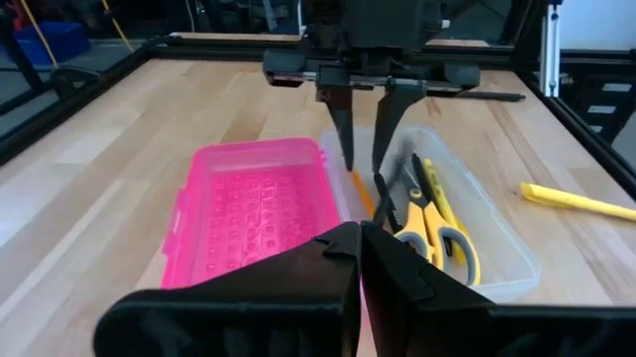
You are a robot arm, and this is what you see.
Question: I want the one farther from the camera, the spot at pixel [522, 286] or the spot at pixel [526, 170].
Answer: the spot at pixel [526, 170]

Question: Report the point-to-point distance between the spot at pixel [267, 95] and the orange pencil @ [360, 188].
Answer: 0.263 m

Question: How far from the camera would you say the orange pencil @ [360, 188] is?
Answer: 0.340 m

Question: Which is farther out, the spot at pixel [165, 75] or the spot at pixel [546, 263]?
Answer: the spot at pixel [165, 75]

